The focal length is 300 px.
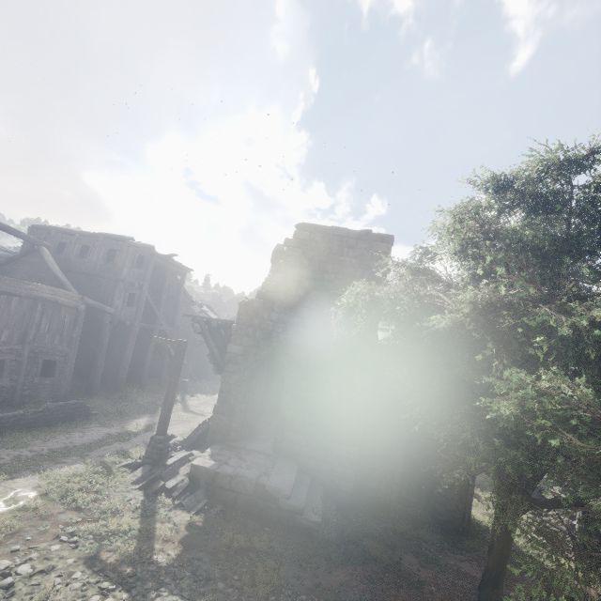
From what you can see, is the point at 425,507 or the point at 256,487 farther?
the point at 425,507

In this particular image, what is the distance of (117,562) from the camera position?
6.43 meters

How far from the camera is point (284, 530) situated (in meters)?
9.12

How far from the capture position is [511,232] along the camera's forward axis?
625cm

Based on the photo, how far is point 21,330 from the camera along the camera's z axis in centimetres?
1459

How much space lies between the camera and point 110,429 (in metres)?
13.8

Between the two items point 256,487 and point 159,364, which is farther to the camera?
point 159,364

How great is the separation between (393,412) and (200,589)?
9006 millimetres

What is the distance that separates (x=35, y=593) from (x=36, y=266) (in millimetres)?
19096

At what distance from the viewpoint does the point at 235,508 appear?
969 cm

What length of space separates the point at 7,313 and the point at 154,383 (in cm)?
1414

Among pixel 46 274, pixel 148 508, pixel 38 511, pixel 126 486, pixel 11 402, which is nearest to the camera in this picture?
pixel 38 511

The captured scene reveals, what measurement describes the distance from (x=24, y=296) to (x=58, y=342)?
310 centimetres

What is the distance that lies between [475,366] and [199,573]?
24.2 feet

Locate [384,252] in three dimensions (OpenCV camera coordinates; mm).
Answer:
(3533, -2033, 12633)

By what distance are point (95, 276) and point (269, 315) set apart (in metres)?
15.3

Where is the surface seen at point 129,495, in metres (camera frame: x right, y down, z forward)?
(-5.17, 5.88, 9.06)

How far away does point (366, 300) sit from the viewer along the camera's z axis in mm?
7074

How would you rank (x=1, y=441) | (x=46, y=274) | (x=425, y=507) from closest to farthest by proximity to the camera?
(x=1, y=441)
(x=425, y=507)
(x=46, y=274)

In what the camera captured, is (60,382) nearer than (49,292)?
No

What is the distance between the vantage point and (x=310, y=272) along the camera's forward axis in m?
12.9

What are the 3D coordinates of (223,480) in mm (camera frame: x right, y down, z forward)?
(-2540, 5896, 9852)

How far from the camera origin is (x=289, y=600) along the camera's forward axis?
6.42 m
